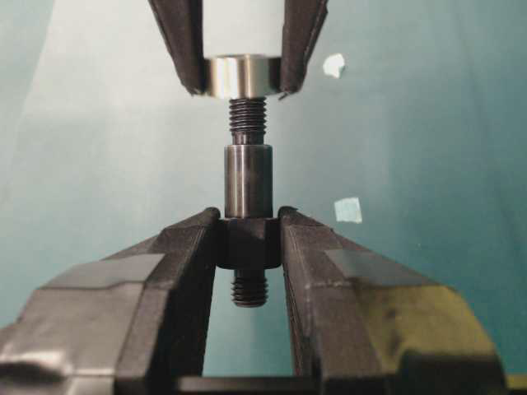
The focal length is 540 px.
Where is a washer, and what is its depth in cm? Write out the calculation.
Location: (240, 75)
Edge pixels: (207, 76), (279, 76)
Apparent size = 279 - 207 = 72 px
Actual size: about 2.1 cm
Distance = focal length * actual size / apparent size = 540 * 2.1 / 72 = 15.8 cm
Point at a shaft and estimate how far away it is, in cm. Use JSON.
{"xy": [247, 176], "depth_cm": 15.7}
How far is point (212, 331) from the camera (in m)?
0.226
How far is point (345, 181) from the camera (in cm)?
23.4
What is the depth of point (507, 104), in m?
0.233
